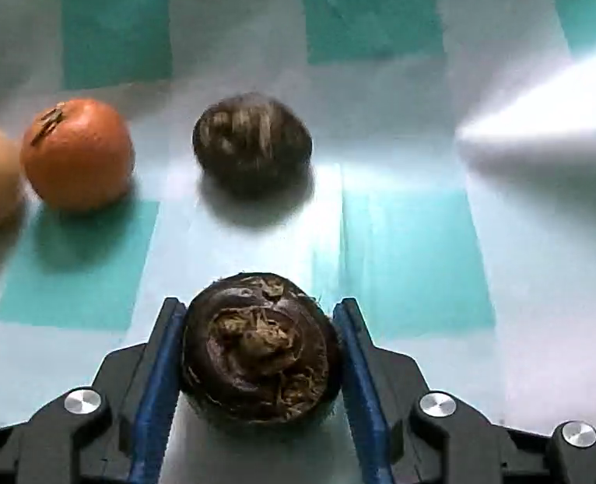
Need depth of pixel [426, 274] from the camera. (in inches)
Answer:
5.9 inches
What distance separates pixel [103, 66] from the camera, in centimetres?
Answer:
19.3 centimetres
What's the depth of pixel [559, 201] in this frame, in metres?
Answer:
0.154 metres
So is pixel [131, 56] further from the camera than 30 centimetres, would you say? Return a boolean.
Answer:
False
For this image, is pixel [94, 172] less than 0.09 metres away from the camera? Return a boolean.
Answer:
False
